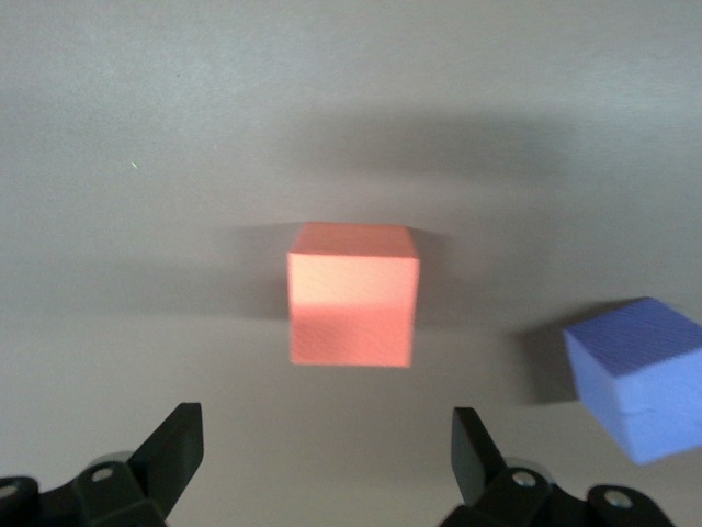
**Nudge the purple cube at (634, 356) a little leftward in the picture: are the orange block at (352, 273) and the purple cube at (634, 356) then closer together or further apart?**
Closer together

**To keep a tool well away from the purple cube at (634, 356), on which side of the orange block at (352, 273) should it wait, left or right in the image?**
Left

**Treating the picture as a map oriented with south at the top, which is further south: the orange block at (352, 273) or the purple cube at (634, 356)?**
The orange block

